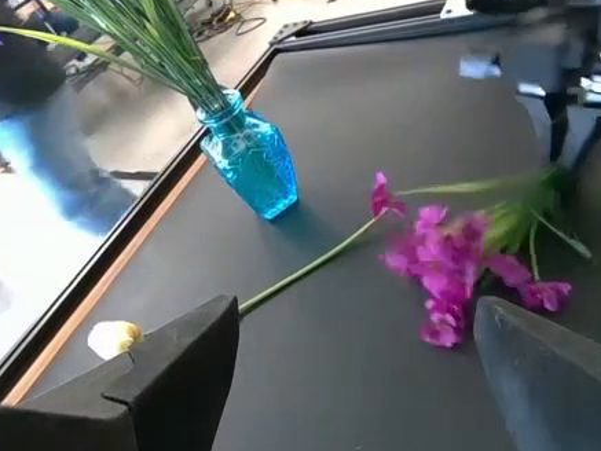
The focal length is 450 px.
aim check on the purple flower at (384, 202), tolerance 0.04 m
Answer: no
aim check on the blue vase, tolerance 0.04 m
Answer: no
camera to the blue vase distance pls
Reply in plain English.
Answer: The camera depth at the blue vase is 0.424 m.
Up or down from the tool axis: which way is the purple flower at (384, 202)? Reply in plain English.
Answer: For pointing at the purple flower at (384, 202), the required vertical shift in the gripper frame is down.
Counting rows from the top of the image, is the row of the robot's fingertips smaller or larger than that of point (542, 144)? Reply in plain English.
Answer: The row number is larger for the robot's fingertips.
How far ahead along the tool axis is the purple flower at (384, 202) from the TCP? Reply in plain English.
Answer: Measured along the approach axis, the fingertips are short of the purple flower at (384, 202) by 0.328 m.
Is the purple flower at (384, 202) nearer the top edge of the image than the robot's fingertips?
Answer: Yes.
